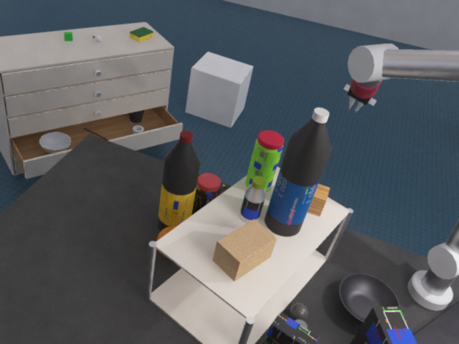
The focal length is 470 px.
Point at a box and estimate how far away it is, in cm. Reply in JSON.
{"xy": [244, 249], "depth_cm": 94.1}
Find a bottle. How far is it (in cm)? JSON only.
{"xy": [178, 183], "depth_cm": 114.7}
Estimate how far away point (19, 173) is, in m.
2.235
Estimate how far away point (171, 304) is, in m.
1.104
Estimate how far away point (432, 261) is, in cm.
118.2
